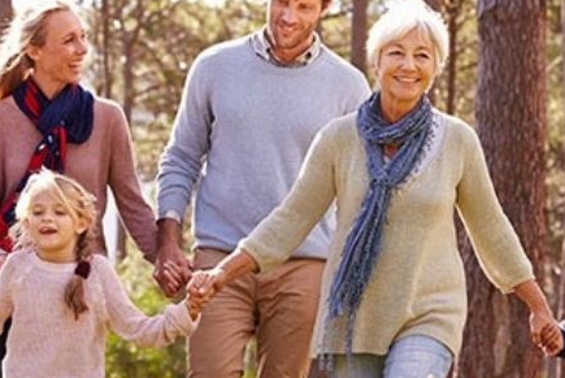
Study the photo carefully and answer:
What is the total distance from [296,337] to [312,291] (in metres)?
0.19

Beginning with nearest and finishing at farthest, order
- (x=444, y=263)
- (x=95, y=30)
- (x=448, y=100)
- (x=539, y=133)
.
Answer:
(x=444, y=263)
(x=539, y=133)
(x=448, y=100)
(x=95, y=30)

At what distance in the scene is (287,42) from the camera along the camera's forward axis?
667 centimetres

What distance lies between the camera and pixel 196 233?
6763mm

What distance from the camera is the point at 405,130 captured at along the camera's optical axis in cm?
572

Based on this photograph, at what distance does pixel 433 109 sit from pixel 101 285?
130cm

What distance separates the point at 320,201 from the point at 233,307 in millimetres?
838

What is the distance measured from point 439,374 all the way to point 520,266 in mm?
586

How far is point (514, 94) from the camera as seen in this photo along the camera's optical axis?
10.8 metres

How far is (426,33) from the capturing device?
5685mm

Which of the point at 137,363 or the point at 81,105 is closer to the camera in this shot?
the point at 81,105

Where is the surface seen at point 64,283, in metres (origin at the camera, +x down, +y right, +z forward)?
(0.33, -0.75, 5.98)

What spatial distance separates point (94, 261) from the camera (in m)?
6.04

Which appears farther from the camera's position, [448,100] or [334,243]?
[448,100]

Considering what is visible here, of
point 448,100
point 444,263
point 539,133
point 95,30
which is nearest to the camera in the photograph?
point 444,263

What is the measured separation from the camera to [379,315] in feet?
18.7

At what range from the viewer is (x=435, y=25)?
5.74m

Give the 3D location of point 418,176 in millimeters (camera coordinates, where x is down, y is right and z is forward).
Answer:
(-43, 449, 5706)

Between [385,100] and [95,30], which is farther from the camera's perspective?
[95,30]

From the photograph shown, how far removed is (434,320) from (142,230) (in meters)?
1.55

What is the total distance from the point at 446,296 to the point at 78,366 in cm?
129

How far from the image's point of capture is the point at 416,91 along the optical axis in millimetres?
5731

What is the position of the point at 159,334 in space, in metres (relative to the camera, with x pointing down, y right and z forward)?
(0.50, -0.42, 5.90)
